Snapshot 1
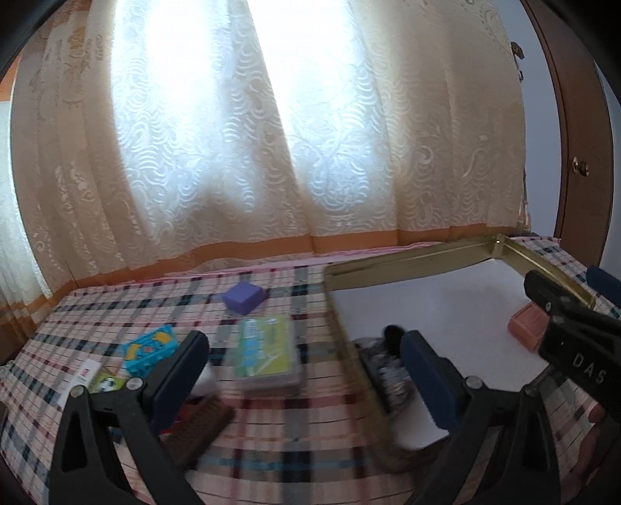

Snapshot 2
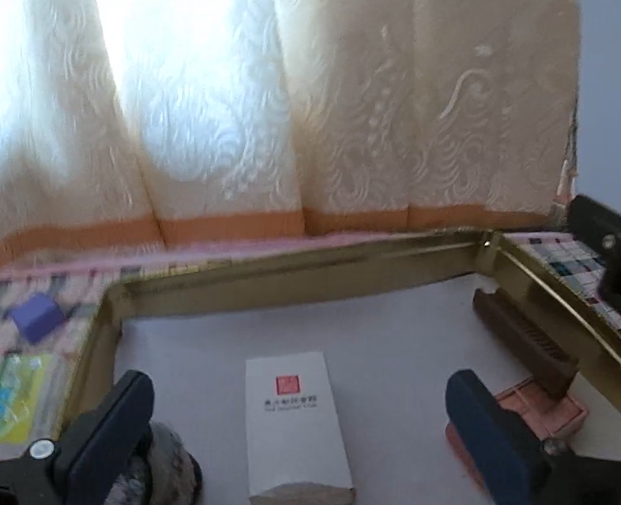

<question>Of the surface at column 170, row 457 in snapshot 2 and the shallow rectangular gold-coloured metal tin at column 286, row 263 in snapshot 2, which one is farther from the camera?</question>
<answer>The shallow rectangular gold-coloured metal tin at column 286, row 263 in snapshot 2</answer>
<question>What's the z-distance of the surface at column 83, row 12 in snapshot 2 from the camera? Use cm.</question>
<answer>19.1 centimetres</answer>
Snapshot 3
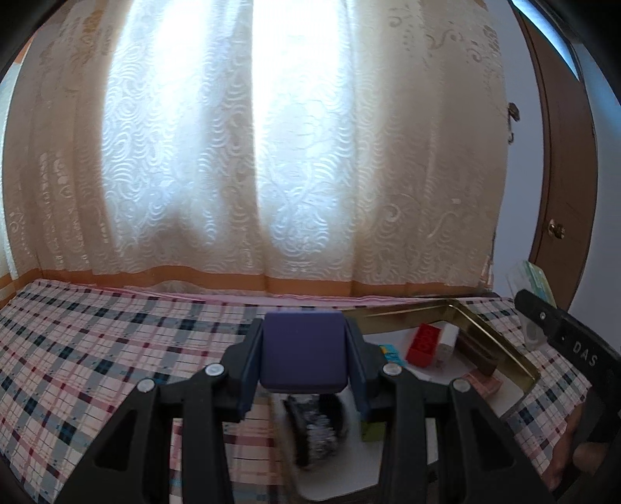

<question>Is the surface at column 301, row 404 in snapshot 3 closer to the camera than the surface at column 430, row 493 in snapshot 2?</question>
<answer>Nope</answer>
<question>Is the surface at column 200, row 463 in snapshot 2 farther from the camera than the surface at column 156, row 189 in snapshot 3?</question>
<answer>Nope</answer>
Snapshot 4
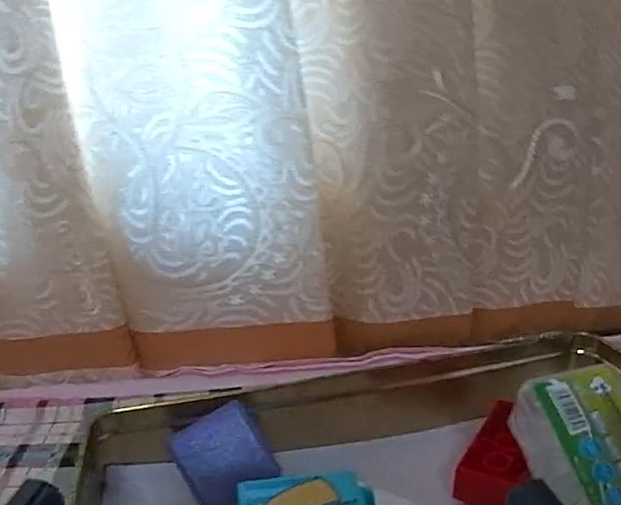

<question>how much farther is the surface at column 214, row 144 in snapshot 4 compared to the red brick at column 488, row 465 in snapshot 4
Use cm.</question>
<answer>9.2 centimetres</answer>
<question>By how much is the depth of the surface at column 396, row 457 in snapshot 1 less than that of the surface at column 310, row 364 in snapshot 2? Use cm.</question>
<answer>8.4 centimetres</answer>
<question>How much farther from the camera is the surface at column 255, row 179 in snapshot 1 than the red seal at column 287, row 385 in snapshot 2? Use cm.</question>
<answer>15.5 centimetres</answer>
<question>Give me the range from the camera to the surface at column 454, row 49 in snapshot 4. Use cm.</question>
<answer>31.5 centimetres</answer>
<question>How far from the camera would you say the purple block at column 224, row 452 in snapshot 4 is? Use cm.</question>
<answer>20.5 centimetres</answer>
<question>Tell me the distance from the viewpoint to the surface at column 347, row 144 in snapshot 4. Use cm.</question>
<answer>33.7 centimetres</answer>
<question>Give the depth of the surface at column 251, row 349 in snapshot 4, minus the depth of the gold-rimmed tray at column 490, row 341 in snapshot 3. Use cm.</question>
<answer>13.0 centimetres</answer>
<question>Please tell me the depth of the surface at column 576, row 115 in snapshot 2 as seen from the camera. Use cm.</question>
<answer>35.2 centimetres</answer>
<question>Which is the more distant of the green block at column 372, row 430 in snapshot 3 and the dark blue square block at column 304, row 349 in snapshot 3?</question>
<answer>The green block</answer>
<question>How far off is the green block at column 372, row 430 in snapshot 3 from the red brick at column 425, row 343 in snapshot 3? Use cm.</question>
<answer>14.3 centimetres</answer>
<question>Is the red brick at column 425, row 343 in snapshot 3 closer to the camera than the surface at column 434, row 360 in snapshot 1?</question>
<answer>Nope</answer>
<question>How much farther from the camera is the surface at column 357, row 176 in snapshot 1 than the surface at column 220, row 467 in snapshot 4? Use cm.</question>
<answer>10.8 centimetres</answer>
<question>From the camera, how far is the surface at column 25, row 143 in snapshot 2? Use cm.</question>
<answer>26.6 centimetres</answer>
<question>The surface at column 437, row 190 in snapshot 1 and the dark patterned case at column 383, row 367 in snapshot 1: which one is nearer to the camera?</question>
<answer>The dark patterned case at column 383, row 367 in snapshot 1</answer>
